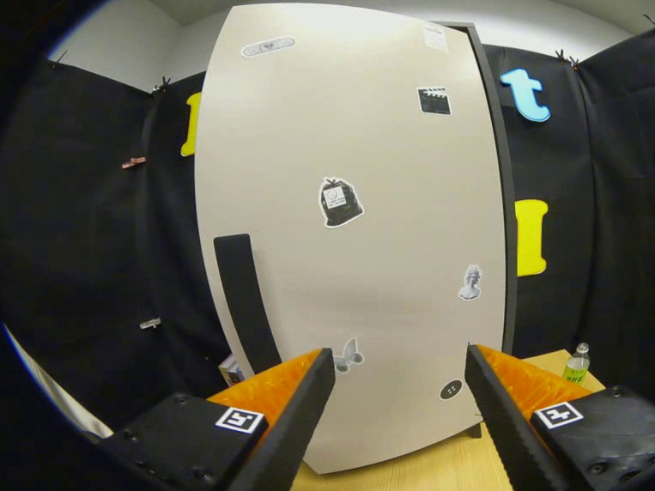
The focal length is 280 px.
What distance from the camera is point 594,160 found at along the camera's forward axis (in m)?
0.631

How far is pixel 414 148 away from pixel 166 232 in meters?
0.934

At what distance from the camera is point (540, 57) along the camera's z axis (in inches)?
24.16

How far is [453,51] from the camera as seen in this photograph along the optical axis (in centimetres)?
26.3

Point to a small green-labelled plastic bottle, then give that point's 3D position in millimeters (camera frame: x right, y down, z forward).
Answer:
[577, 364], at (504, 311, 369)

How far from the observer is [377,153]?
25.9 centimetres

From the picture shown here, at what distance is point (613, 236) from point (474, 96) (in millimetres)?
872

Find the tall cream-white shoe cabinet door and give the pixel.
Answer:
[348, 234]

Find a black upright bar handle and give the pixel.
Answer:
(245, 303)

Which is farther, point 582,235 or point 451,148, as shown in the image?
point 582,235

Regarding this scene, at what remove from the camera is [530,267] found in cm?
75.0

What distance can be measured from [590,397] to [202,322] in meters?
1.070

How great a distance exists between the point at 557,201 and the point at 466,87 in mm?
731

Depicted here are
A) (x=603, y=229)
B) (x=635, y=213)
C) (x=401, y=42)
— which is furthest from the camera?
(x=603, y=229)

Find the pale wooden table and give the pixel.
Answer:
(433, 483)

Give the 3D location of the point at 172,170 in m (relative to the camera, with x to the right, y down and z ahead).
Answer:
(-0.581, -0.291, 0.874)

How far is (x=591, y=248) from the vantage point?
0.688m

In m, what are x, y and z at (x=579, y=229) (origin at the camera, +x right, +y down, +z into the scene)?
(0.865, -0.058, 0.692)

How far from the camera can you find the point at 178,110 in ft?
2.779

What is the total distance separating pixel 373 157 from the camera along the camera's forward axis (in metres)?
0.259

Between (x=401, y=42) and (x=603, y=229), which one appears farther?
(x=603, y=229)
